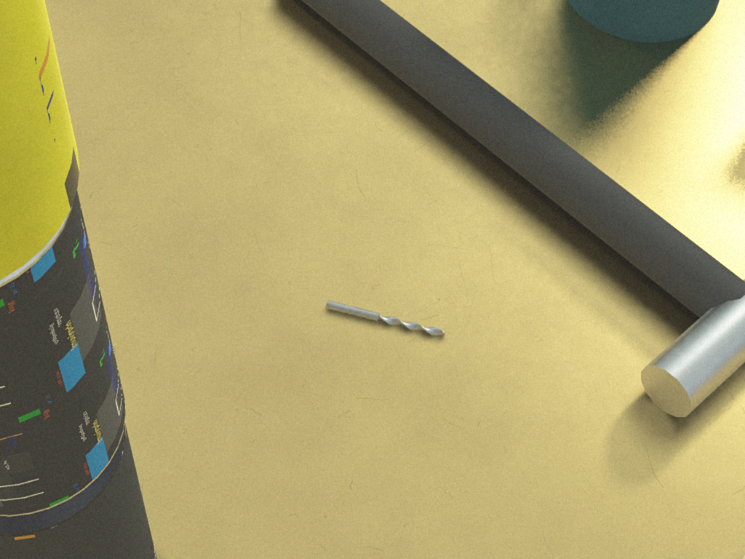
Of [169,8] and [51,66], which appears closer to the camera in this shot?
[51,66]

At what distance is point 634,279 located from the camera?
2.056 ft

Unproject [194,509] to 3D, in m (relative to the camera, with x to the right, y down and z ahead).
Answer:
(-0.072, 0.093, 0.554)

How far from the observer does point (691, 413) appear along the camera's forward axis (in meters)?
0.588

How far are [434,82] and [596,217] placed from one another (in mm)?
106

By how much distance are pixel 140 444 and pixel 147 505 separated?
2.8 centimetres

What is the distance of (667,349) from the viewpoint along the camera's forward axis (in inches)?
22.90

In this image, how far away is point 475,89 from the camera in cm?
65.6

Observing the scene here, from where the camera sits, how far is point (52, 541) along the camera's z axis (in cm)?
42.9

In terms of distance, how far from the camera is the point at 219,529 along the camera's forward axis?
21.64 inches

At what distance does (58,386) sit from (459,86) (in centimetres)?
33.6

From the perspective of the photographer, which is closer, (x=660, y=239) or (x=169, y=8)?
(x=660, y=239)

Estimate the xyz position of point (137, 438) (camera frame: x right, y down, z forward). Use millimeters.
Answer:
(-98, 66, 572)

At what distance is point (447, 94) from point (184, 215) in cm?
13.8

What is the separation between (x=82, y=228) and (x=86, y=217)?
0.948 feet

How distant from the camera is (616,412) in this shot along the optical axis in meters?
0.586

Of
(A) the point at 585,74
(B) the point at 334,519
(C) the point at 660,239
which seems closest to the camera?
(B) the point at 334,519

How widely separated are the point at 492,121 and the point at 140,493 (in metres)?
0.264

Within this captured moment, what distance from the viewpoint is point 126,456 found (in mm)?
445

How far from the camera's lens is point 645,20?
0.701 meters

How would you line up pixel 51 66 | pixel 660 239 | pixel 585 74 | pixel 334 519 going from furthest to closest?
pixel 585 74, pixel 660 239, pixel 334 519, pixel 51 66

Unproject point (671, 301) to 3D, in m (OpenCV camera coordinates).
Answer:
(0.135, 0.010, 0.620)

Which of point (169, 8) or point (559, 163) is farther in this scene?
point (169, 8)
